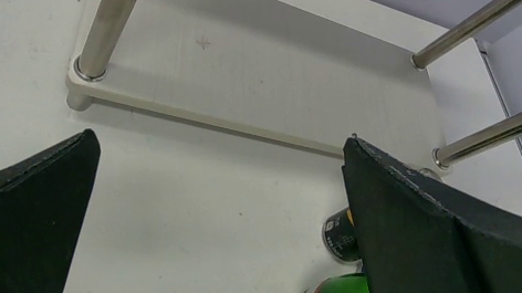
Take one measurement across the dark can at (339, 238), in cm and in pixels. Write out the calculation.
Real size ≈ 5.7 cm
Edges: (335, 215), (344, 262)
Size in pixels = √((344 - 335)² + (262 - 215)²) = 48 px
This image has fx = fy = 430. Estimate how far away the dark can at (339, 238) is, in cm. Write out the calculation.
Depth = focal length × real size / size in pixels = 430 × 5.7 / 48 = 51.1 cm
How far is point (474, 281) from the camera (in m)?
0.068
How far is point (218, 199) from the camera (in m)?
0.473
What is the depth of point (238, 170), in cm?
50.0
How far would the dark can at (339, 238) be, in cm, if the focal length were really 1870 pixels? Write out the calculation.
Depth = focal length × real size / size in pixels = 1870 × 5.7 / 48 = 222.1 cm
